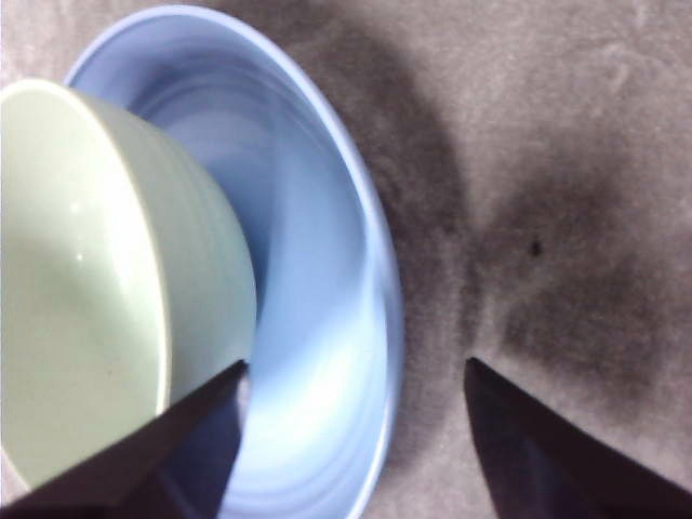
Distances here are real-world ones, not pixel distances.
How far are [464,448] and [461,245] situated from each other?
59mm

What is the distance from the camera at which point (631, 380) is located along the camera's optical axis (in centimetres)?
11.6

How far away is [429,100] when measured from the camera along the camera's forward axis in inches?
5.42

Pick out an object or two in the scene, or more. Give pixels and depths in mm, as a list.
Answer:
- bowl [87,281]: 200 mm

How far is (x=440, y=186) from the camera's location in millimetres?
138

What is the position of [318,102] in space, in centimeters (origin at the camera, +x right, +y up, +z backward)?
(-0.9, 4.1, -12.7)

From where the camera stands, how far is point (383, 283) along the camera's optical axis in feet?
0.427

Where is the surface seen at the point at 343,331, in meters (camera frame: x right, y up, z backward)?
(-0.003, -0.022, -0.148)

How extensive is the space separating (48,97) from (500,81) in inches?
4.87

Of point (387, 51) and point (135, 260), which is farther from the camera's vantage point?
point (135, 260)

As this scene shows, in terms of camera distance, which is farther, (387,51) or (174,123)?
(174,123)

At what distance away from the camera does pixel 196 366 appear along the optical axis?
119 millimetres

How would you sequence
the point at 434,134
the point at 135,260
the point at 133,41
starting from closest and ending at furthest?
1. the point at 434,134
2. the point at 133,41
3. the point at 135,260

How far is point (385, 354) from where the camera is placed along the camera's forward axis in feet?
0.454

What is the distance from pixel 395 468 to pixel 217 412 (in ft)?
0.260

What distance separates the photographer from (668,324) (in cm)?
11.1

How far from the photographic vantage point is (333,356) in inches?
5.97

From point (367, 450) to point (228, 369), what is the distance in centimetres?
5.3
